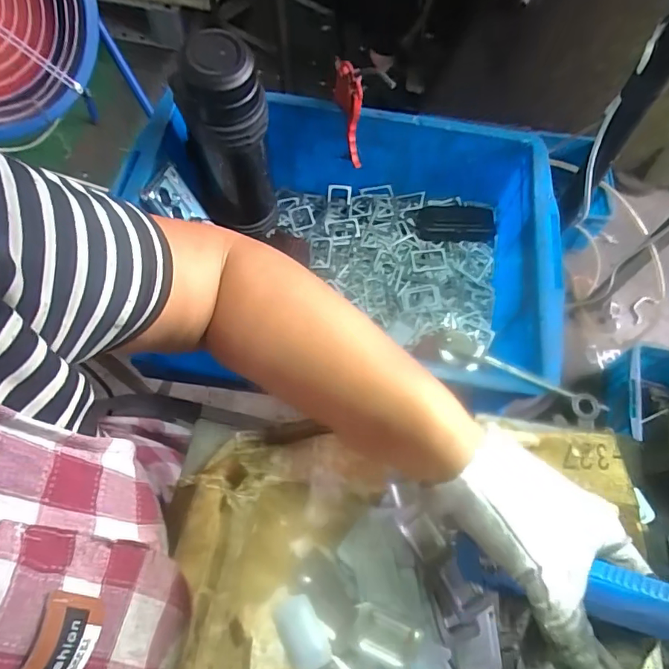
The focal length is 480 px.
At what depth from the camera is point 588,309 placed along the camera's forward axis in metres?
1.35

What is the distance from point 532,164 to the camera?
605mm

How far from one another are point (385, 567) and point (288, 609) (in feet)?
0.21

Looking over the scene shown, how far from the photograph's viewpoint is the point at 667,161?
144.6cm

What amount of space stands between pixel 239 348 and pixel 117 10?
1668 millimetres

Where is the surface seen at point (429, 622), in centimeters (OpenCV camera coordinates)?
(5.8, 17.4, 28.8)

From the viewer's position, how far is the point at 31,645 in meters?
0.18

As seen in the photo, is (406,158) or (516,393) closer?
(516,393)

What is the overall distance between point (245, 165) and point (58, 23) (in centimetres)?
59.4

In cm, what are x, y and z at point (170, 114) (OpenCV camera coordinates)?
(-18.7, -25.5, 56.8)

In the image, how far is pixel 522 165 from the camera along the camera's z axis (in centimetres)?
62.8

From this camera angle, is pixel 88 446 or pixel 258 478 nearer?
pixel 88 446

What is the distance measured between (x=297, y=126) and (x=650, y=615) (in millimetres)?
606

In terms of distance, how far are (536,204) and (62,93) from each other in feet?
2.81

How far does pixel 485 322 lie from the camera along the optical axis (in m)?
0.65

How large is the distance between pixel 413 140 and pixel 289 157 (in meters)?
0.18

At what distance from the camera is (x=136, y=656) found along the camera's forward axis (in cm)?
23.4

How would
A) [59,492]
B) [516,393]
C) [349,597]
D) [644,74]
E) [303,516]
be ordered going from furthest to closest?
[644,74] > [516,393] > [303,516] > [349,597] > [59,492]

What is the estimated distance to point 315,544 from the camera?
0.32 metres

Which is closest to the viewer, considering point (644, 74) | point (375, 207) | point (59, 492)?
point (59, 492)

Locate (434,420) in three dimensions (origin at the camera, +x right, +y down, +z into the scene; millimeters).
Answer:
(54, 45, 252)

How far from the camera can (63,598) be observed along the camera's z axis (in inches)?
7.72

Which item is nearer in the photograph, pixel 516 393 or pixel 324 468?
pixel 324 468
